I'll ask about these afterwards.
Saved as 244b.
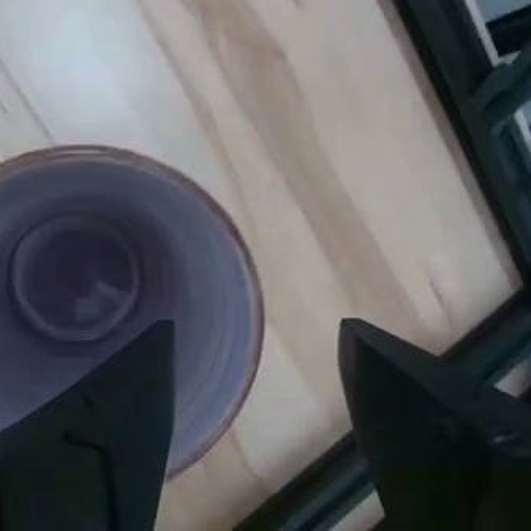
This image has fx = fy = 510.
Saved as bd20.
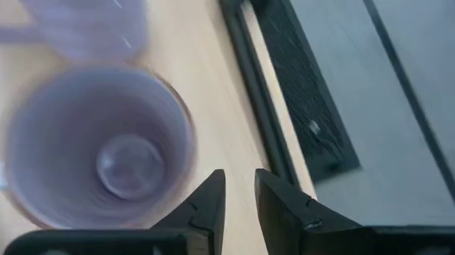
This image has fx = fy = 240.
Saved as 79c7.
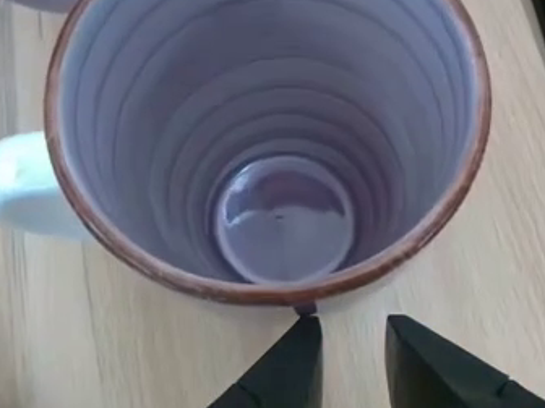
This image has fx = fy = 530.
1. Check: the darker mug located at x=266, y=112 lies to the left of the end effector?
Yes.
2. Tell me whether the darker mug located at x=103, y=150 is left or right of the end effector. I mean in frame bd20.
Left.
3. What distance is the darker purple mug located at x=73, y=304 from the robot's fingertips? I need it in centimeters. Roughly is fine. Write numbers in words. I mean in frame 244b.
Thirteen centimetres.
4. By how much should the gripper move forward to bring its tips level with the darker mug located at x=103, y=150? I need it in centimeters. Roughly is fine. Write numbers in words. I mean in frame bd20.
Nine centimetres.
